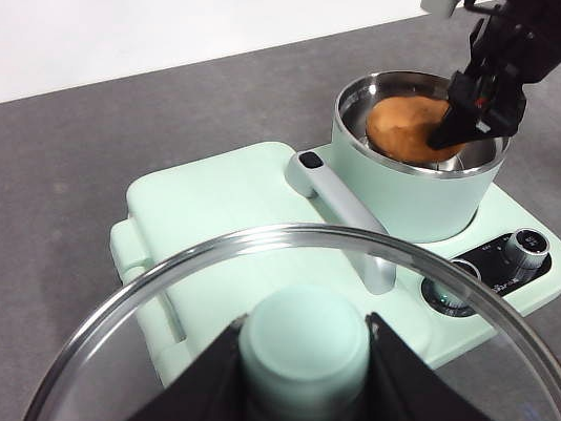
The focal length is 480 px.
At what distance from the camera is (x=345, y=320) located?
109mm

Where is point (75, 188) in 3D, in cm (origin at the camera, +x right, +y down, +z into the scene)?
(-22.7, -2.4, 54.5)

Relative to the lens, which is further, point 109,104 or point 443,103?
point 109,104

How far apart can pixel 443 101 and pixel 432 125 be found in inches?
2.06

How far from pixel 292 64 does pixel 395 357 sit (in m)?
0.713

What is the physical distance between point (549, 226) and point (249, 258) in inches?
18.16

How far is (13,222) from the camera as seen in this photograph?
1.659ft

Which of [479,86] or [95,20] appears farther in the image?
[95,20]

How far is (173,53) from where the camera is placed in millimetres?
722

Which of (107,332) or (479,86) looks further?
(479,86)

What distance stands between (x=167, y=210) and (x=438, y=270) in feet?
0.917

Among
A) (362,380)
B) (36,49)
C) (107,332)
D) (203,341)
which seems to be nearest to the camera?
(362,380)

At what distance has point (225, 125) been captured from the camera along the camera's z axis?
63.7 cm

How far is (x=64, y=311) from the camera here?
0.434 meters

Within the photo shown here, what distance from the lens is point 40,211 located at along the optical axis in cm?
51.8

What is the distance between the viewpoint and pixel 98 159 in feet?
1.907

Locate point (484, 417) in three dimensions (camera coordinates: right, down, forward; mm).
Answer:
(32, 33, 74)

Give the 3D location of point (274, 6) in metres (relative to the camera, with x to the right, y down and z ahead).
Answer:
(-0.008, -0.316, 0.750)

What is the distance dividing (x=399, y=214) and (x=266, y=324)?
317 mm

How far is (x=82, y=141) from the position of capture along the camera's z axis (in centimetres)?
60.2

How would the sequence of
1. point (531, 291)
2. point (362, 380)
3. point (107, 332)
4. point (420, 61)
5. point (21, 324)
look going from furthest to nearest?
point (420, 61), point (21, 324), point (531, 291), point (107, 332), point (362, 380)

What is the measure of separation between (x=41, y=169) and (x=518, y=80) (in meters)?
0.500

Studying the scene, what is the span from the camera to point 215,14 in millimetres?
712
